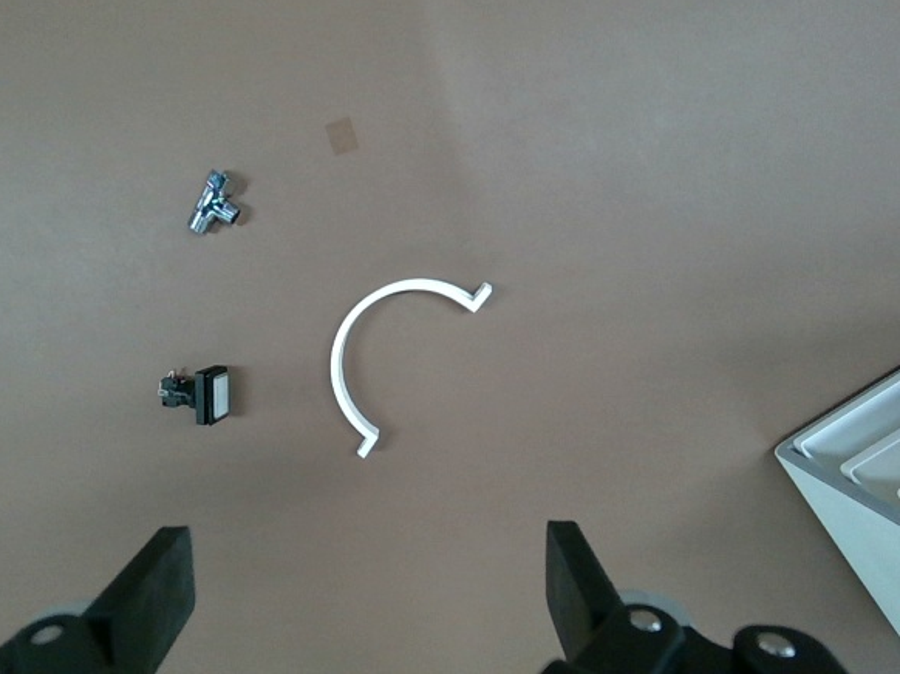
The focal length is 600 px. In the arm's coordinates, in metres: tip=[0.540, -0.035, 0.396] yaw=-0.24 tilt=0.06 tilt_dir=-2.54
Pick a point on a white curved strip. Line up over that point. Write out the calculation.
White curved strip: at (472, 302)
Going straight down, the gripper lands at: (416, 319)
Offset right in the picture ≈ 0.051 m
Offset up in the picture ≈ 0.019 m
Picture right, in the arm's axes = (cos(yaw), sin(yaw)) = (cos(-0.24), sin(-0.24)) = (0.971, -0.238)
Picture up, in the arm's axes = (-sin(yaw), cos(yaw)) = (0.238, 0.971)
Move = offset right × picture right + offset up × picture up = 0.051 × (0.971, -0.238) + 0.019 × (0.238, 0.971) = (0.054, 0.006) m
Goal = tip + move = (0.540, -0.035) + (0.054, 0.006) = (0.594, -0.029) m
Length of the move = √(0.054² + 0.006²) = 0.054 m
Lined up to begin with (within 0.02 m)? 0.054 ≥ 0.02, so no
